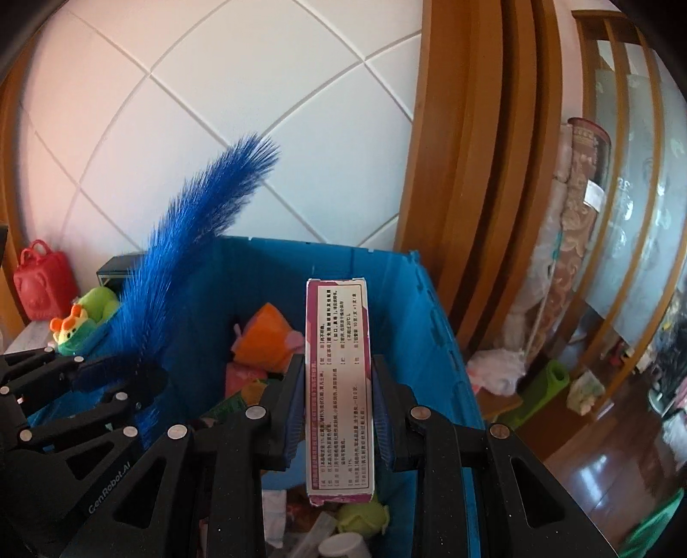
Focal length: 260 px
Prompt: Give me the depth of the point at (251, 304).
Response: 0.542 m

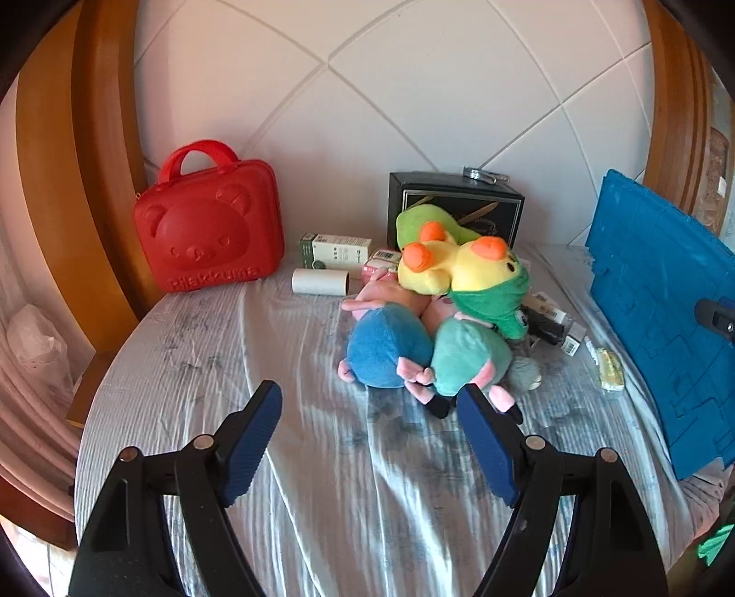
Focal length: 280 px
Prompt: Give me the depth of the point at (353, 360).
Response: 0.336 m

